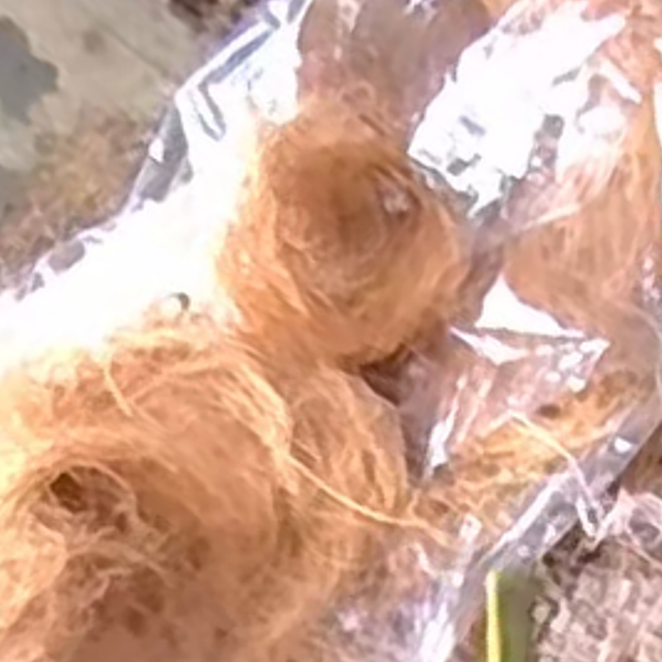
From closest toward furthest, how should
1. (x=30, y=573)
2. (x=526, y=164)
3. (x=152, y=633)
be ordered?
(x=30, y=573) < (x=152, y=633) < (x=526, y=164)

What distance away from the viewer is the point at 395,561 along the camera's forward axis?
0.69 meters

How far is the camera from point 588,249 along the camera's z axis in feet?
2.41

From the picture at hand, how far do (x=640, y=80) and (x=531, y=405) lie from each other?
17.3 cm

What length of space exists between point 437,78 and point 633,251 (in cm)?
15.0

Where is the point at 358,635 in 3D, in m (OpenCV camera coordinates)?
(0.012, 0.137, 0.684)

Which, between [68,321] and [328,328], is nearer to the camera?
[328,328]

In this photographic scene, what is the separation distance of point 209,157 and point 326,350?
0.516ft

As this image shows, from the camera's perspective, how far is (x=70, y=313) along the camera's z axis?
800 mm

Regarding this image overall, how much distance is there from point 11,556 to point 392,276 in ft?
0.74

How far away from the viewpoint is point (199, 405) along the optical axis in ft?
2.29

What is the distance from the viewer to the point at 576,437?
2.283 ft

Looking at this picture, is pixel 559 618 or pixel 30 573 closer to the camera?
pixel 30 573

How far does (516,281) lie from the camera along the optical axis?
0.73m

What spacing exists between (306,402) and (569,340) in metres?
0.12

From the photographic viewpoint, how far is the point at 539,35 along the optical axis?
77.5 centimetres

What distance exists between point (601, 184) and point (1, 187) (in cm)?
32.0

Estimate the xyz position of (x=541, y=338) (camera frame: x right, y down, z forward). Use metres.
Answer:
(0.099, 0.003, 0.715)

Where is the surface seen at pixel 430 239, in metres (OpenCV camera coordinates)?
(0.047, -0.043, 0.734)

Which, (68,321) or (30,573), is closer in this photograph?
(30,573)

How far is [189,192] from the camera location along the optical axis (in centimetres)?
80.8

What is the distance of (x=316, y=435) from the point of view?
2.290 ft

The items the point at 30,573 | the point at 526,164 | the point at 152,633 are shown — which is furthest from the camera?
the point at 526,164
